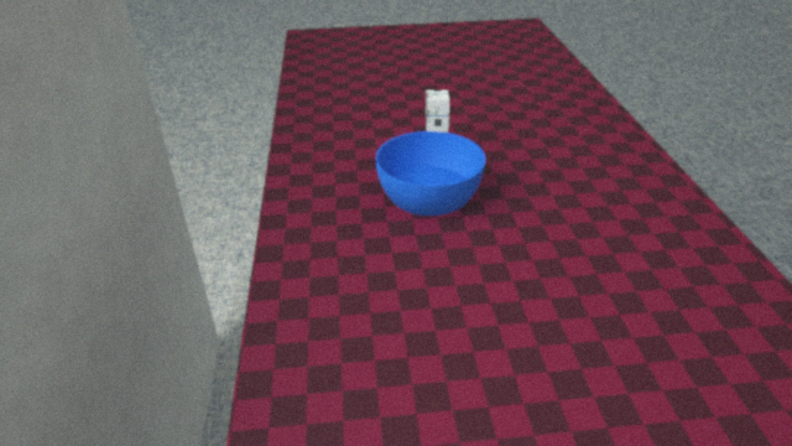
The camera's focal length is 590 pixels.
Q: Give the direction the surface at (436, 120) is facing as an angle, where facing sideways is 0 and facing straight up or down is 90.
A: 0°
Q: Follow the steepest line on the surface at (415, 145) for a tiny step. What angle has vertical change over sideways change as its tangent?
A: 80°
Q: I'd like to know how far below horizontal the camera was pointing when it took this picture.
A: 36°
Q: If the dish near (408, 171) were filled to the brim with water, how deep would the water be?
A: 4.3 centimetres
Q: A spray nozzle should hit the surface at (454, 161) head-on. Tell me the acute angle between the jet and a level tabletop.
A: 22°
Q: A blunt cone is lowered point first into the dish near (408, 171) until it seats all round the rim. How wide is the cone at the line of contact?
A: 12.4 centimetres
